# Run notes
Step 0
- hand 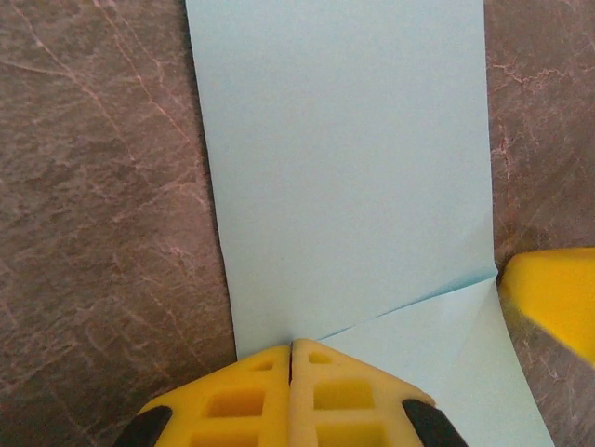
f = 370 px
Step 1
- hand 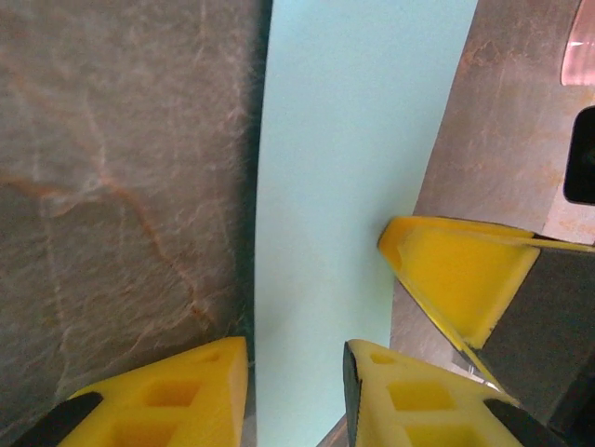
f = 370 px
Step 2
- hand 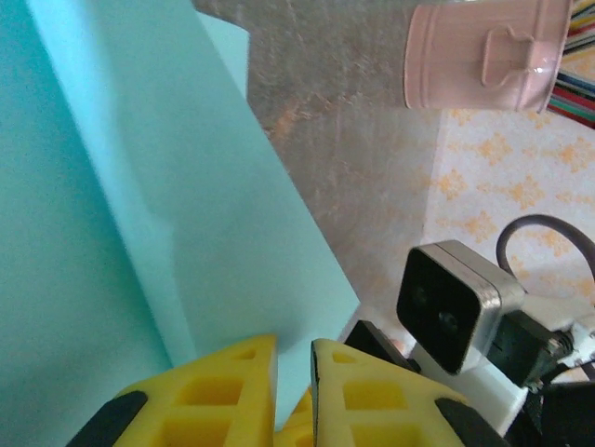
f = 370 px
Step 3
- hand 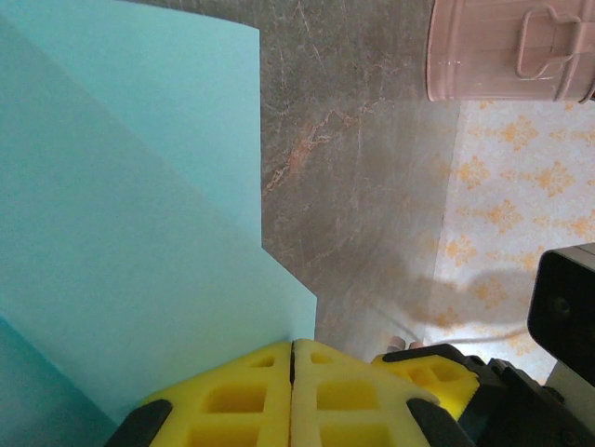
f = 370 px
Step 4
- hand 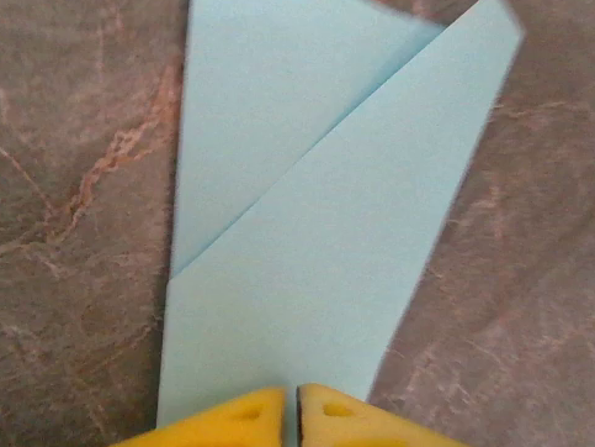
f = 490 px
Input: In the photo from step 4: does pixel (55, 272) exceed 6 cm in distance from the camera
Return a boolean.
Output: true
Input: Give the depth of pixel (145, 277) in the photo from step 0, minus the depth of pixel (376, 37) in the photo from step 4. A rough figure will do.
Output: -3 cm
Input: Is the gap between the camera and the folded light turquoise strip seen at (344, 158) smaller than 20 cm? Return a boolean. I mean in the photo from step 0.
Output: true
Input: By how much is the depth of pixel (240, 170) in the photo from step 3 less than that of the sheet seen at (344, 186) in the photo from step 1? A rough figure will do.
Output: 2 cm
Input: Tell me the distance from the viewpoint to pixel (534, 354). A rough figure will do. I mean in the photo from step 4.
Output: 14 cm
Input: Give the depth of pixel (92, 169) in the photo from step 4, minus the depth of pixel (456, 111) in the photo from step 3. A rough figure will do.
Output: -47 cm
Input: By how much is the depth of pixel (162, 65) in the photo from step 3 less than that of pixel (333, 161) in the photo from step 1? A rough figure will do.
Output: 4 cm
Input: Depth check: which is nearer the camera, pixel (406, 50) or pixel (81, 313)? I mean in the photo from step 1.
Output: pixel (81, 313)
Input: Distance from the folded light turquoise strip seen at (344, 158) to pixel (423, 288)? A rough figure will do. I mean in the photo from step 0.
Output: 5 cm
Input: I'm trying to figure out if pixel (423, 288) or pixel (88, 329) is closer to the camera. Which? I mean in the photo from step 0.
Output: pixel (88, 329)
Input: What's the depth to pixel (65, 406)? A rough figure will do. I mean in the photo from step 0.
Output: 7 cm
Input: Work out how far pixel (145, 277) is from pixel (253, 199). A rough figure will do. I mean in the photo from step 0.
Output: 3 cm
